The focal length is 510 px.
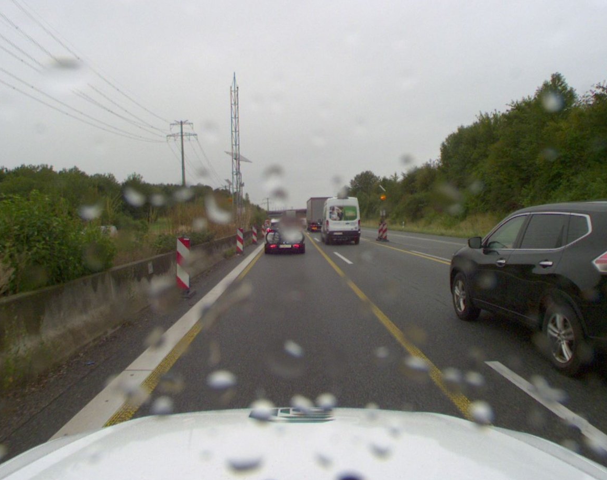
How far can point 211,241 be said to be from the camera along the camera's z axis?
1755 centimetres

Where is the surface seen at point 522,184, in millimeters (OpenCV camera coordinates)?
(18699, -4775, 44303)

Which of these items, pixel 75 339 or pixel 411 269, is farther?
pixel 411 269

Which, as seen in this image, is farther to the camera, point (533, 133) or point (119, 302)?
point (533, 133)

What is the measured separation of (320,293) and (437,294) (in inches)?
89.9

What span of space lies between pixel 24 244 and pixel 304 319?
3.97m

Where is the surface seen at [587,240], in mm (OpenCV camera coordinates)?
(2550, -2, 4692)

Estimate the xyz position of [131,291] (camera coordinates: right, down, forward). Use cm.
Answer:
(-279, 80, 812)

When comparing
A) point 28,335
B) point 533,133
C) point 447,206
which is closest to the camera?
point 28,335

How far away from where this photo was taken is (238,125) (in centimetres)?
3771

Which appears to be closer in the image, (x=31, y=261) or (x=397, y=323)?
(x=31, y=261)

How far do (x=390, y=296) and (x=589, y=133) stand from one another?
3033cm

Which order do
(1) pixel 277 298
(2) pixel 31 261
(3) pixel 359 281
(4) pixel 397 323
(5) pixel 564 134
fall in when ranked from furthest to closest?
(5) pixel 564 134 > (3) pixel 359 281 > (1) pixel 277 298 > (4) pixel 397 323 > (2) pixel 31 261

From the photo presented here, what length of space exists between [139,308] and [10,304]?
3300mm

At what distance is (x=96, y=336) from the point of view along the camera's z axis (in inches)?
250

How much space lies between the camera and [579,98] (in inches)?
1436

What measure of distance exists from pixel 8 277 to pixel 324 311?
4876mm

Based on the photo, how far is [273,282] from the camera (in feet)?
40.2

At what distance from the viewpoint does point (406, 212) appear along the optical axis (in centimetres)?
6926

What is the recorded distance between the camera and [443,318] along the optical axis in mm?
7812

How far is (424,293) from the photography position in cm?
1033

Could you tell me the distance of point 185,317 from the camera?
26.2 ft

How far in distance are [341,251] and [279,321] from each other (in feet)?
51.4
